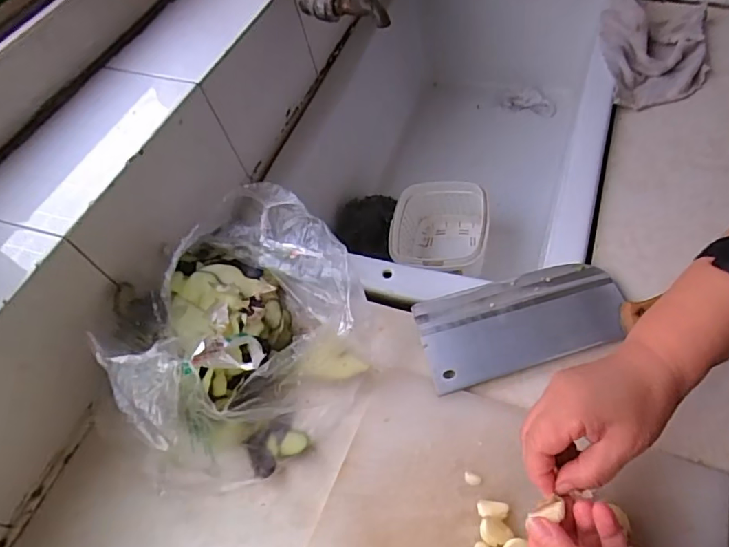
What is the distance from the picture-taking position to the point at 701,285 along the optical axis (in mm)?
337

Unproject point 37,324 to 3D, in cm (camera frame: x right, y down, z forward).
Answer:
(-28.5, 4.5, 49.1)

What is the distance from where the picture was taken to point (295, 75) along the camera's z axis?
71.3cm

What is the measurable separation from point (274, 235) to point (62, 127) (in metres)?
0.215

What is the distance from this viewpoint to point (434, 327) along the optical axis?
0.484 meters

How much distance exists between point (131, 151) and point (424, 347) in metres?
0.319

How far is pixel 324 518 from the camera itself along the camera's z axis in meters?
0.410

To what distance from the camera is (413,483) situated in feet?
1.355

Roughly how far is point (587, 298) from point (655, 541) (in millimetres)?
208

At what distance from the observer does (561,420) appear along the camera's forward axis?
0.314m

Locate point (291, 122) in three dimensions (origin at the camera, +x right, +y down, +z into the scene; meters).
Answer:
(-0.093, -0.201, 0.695)

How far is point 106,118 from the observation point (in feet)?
1.748

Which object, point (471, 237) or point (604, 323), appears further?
point (471, 237)

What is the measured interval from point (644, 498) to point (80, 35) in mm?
673

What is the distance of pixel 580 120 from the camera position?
63.4cm

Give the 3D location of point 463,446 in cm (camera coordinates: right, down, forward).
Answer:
(8.5, 14.6, 42.2)

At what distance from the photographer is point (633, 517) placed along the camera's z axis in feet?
1.195

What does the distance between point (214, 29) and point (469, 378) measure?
0.463 m

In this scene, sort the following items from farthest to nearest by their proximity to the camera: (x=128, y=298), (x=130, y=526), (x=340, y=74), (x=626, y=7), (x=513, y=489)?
(x=340, y=74) → (x=626, y=7) → (x=128, y=298) → (x=130, y=526) → (x=513, y=489)

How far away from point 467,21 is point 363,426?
652mm

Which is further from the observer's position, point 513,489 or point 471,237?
point 471,237

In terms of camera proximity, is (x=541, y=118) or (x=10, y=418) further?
(x=541, y=118)

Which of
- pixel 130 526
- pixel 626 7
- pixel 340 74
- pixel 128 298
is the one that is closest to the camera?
pixel 130 526
